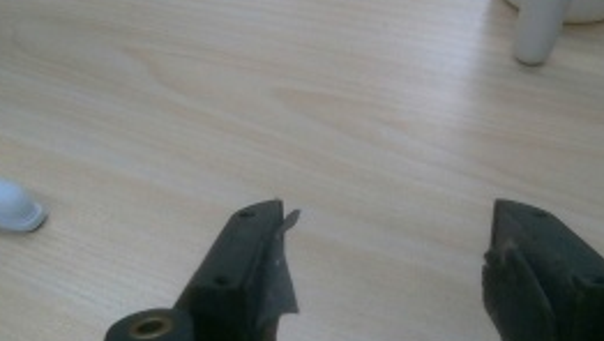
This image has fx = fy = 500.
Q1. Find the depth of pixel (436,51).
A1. From the lens, pixel (436,51) is about 24.0 centimeters away.

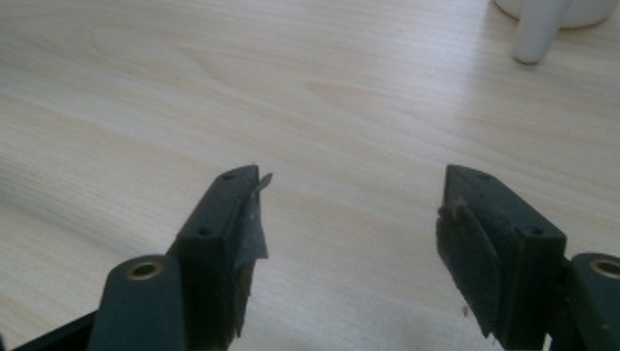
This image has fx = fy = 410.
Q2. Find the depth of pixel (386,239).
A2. From the lens, pixel (386,239) is about 15.9 centimeters away.

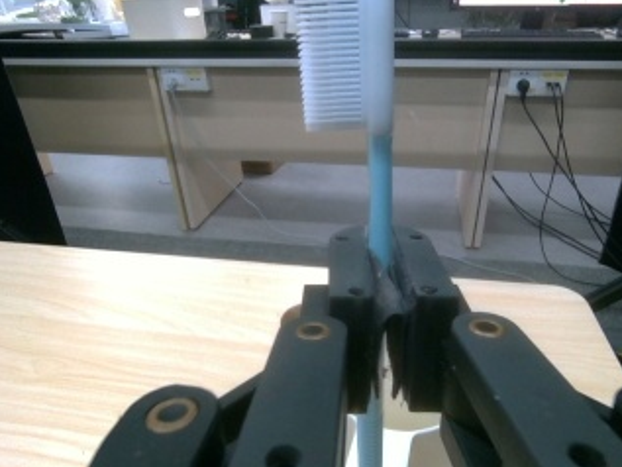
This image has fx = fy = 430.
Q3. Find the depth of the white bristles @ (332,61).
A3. From the lens, the white bristles @ (332,61) is about 9.0 centimeters away.

